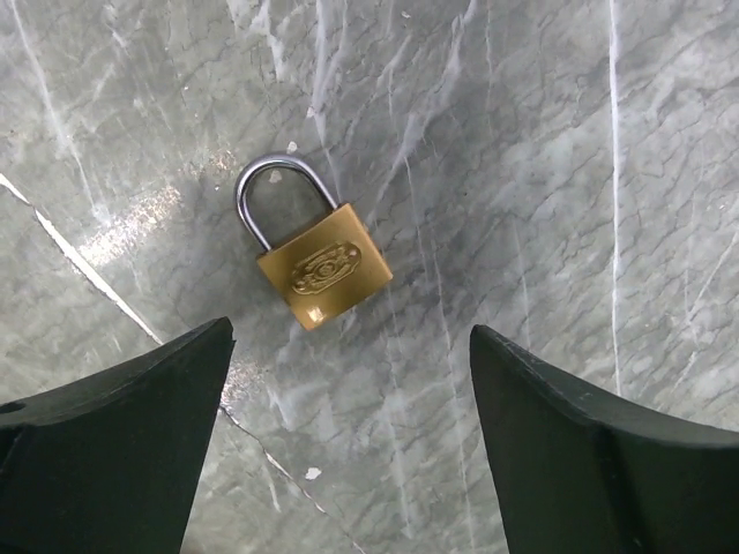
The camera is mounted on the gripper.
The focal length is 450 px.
How far is the spot at pixel [245, 152] from me, looking through this camera in centimetres? A rough figure will do.

15

Quick one: depth of the small brass padlock at [321, 268] in centimetres? A rough figure will do.

15

What's the front-to-back distance from the spot at pixel [216, 251] to the spot at pixel [684, 264], relative to the camera in centimetres? A rough figure will do.

3

